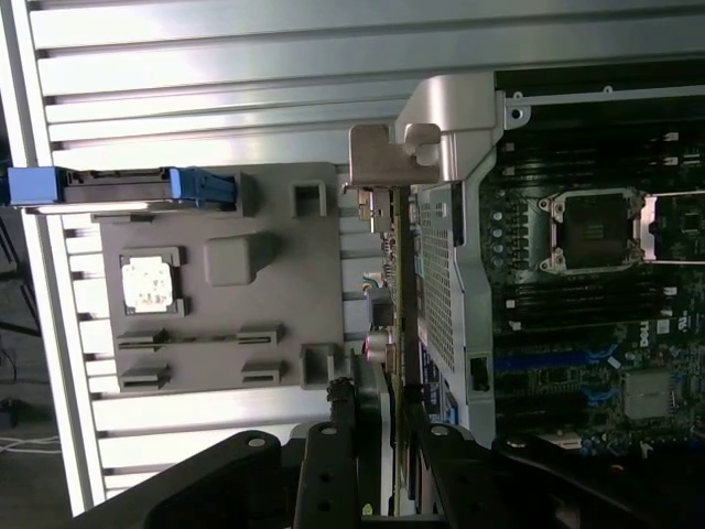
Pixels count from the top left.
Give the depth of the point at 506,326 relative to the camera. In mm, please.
399 mm.

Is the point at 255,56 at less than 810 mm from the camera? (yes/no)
Yes.

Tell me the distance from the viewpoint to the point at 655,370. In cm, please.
41.0 cm.

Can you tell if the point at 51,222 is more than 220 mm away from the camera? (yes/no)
Yes.

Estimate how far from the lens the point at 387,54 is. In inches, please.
15.3 in.

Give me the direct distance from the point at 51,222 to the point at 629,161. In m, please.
0.531 m.

